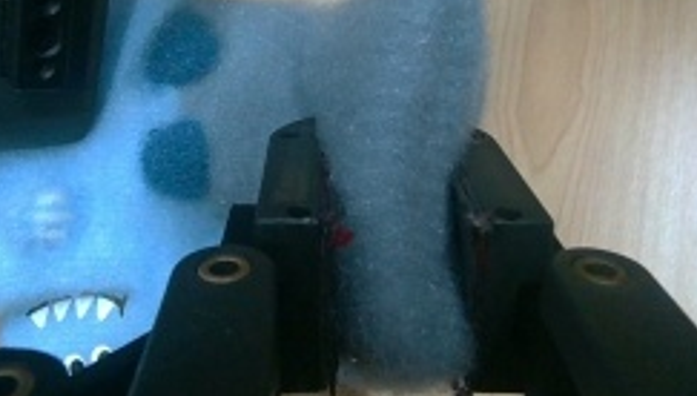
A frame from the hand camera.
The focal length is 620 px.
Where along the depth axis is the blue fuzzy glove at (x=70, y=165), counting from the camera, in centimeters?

Somewhere near 11.4 centimetres.

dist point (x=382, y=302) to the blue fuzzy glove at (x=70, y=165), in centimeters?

Just about 7.3 centimetres.

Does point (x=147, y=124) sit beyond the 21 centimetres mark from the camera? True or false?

False.

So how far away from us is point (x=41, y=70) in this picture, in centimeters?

Somewhere near 9.7 centimetres.

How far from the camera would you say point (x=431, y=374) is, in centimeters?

Point (x=431, y=374) sits about 7.1 centimetres away.

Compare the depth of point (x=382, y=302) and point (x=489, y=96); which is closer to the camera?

That would be point (x=382, y=302).

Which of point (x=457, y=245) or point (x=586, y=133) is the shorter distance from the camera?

Point (x=457, y=245) is closer.

